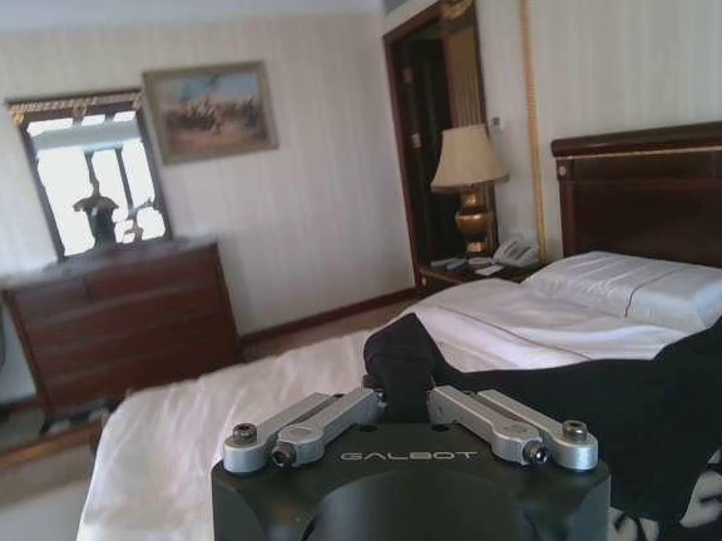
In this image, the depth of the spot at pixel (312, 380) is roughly 1523 millimetres.
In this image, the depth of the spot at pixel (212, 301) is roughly 3051 millimetres.
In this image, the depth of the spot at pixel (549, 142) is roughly 2418 millimetres.
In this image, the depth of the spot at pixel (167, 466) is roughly 1214 millimetres.
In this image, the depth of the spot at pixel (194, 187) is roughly 3353 millimetres.
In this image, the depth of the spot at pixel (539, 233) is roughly 2614 millimetres.
